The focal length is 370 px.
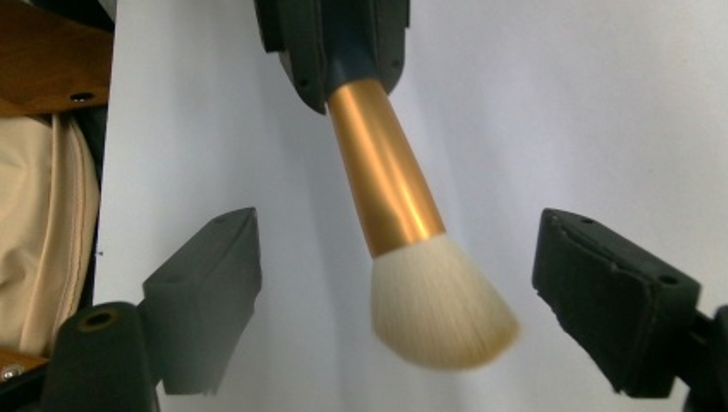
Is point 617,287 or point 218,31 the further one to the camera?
point 218,31

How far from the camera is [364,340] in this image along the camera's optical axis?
168 millimetres

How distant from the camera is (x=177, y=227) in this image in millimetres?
180

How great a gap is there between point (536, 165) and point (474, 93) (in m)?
0.05

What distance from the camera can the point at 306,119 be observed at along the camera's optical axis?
188mm

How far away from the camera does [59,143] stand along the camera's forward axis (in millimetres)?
245

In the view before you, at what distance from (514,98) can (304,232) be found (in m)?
0.12

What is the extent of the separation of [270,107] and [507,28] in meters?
0.13

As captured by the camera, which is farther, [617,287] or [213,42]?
[213,42]

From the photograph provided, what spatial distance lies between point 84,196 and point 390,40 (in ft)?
0.77

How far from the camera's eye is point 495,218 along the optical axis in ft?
0.58

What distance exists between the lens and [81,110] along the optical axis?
268mm

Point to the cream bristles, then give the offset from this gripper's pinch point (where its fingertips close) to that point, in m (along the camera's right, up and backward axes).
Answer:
[440,299], offset (0.010, -0.016, 0.022)

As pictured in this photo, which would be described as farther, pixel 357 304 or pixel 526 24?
pixel 526 24

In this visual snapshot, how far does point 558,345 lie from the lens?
0.540 feet

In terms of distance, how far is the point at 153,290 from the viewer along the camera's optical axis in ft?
0.21

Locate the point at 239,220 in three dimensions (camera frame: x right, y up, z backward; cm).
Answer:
(-3.0, -0.4, -9.1)

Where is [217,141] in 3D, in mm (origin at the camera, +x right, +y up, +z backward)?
(-74, 32, -188)
